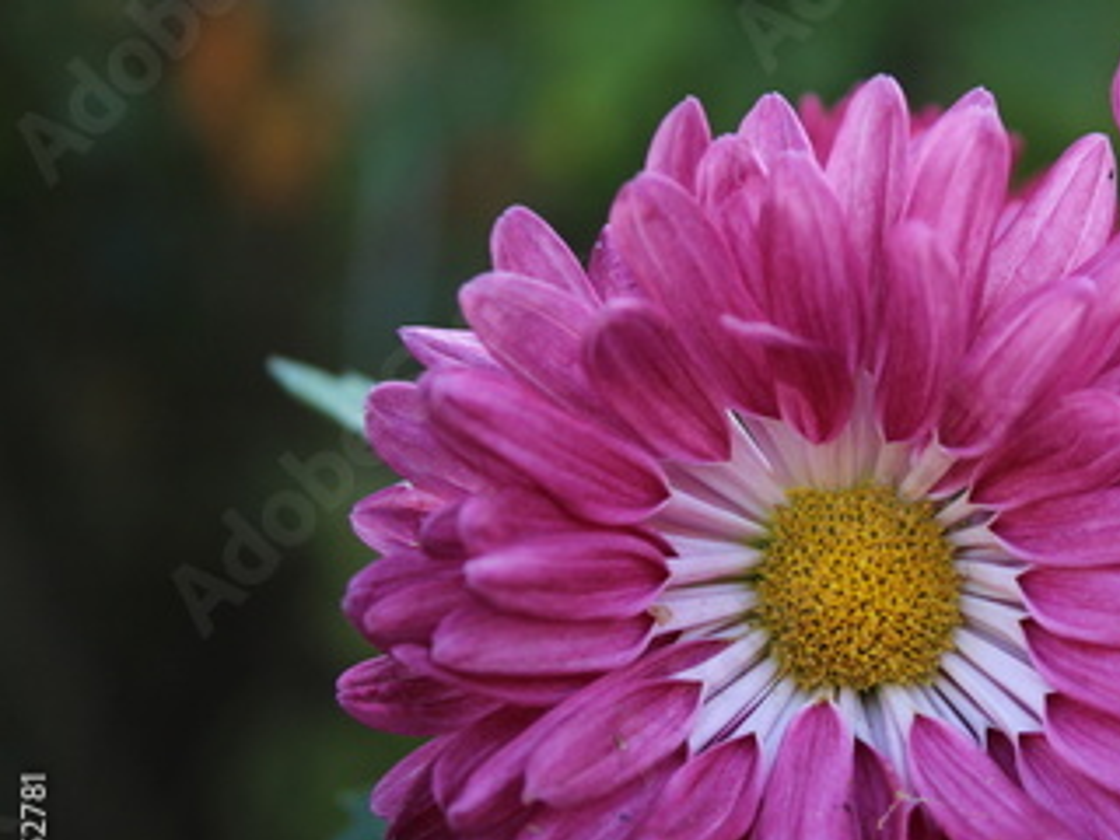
Input: check: width of the yellow disc floret at (855, 589) < 0.03 m? Return a boolean.
Output: True
